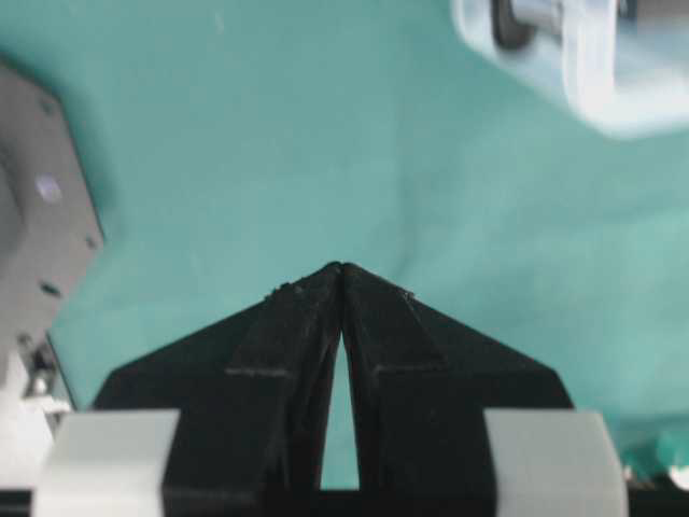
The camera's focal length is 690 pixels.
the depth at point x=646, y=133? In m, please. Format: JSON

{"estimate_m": 0.45}

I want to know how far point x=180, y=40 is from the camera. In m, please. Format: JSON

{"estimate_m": 0.38}

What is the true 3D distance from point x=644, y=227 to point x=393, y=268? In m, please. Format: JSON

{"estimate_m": 0.18}

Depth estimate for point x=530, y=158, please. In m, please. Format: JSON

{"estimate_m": 0.45}

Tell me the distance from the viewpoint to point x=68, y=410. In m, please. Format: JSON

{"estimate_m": 0.45}

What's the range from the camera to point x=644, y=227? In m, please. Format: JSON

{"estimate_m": 0.49}

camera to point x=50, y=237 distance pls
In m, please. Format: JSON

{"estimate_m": 0.40}

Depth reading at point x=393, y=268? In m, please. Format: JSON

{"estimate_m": 0.47}

